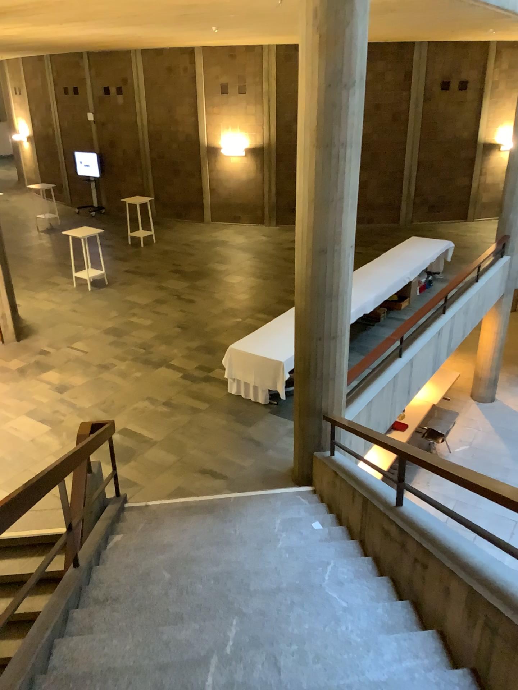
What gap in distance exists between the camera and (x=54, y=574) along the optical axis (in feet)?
11.4

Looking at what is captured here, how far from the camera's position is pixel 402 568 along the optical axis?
3297 millimetres

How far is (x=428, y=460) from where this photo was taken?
2879 mm

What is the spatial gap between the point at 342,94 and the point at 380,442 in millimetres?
2752

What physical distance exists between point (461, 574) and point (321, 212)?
3071mm

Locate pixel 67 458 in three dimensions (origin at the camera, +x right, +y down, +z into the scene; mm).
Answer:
(-1107, 702, 3342)

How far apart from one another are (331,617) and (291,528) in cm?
150

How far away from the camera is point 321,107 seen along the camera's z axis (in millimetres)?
4516

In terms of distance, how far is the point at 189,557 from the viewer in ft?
13.3

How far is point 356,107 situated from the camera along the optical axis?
4.61 metres

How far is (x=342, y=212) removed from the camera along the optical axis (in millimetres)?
4746

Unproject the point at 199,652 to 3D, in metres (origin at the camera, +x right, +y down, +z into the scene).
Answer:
(-0.28, 1.51, 2.76)

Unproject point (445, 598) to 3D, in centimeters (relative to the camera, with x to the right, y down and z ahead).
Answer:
(89, 124, 272)

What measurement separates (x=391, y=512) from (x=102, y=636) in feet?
5.80

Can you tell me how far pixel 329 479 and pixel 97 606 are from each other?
7.16ft

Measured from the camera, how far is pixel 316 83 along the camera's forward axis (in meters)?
4.48

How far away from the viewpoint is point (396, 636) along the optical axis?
9.32 ft
